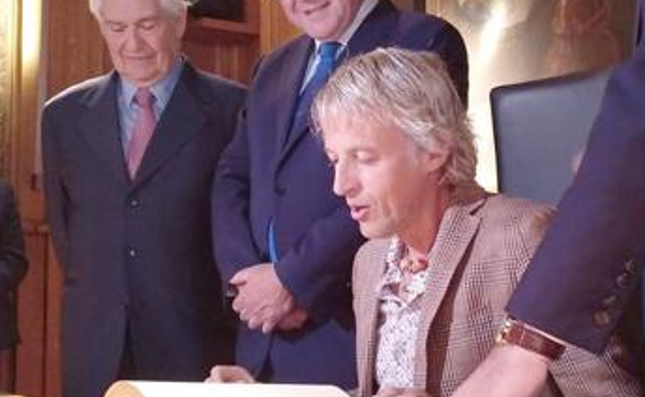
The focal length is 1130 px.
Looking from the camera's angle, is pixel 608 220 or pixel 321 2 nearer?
pixel 608 220

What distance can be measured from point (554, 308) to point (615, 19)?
2622mm

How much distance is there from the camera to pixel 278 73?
8.72ft

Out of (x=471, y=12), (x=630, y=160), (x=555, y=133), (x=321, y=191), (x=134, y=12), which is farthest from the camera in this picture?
(x=471, y=12)

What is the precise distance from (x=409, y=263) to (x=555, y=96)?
429 mm

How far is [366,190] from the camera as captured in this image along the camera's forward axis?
6.24 feet

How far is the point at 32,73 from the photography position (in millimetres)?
5589

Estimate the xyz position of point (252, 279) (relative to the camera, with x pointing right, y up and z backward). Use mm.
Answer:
(-145, -169, -2336)

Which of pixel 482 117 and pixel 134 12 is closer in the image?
pixel 134 12

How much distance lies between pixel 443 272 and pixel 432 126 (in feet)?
0.94

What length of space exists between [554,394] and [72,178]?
5.36 ft

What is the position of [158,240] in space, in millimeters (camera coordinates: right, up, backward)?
(-404, -104, -2794)

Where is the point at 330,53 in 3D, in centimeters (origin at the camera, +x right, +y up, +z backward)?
(2, 33, -256)

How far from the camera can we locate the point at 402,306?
6.22 ft

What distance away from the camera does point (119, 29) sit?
115 inches

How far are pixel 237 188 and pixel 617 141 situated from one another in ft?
5.46

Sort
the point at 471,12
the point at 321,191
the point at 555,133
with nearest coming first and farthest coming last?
the point at 555,133 → the point at 321,191 → the point at 471,12

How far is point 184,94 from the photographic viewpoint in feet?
9.58

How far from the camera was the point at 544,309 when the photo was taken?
3.40 ft

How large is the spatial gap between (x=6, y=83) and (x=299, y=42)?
3228 mm

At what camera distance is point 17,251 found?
464cm

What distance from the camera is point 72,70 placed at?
5.63m
